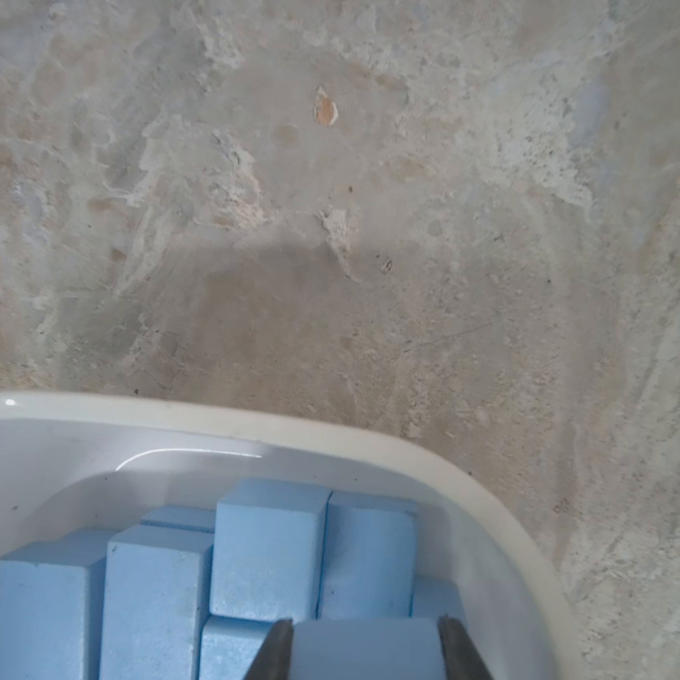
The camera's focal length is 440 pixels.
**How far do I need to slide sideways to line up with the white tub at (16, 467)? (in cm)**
Probably 10.1 cm left.

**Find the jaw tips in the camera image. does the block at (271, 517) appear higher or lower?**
The block at (271, 517) is higher in the camera image.

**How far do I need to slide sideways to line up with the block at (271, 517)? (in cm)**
Probably 2.8 cm left.

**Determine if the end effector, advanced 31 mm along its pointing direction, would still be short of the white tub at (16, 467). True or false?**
true

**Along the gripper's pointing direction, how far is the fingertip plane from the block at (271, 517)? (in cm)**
3.6 cm forward.

